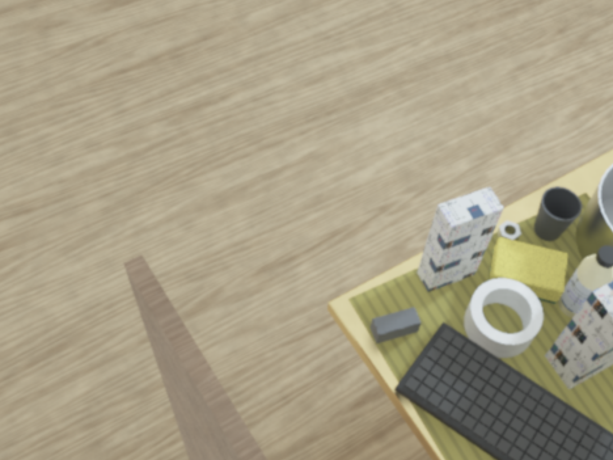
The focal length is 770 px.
est. distance the cup at pixel (558, 207) to the block at pixel (394, 325) = 35.4 cm.
the point at (537, 178) depth (from camera) = 246.1 cm.
the point at (208, 202) to the keyboard at pixel (527, 429) straight line = 149.5 cm.
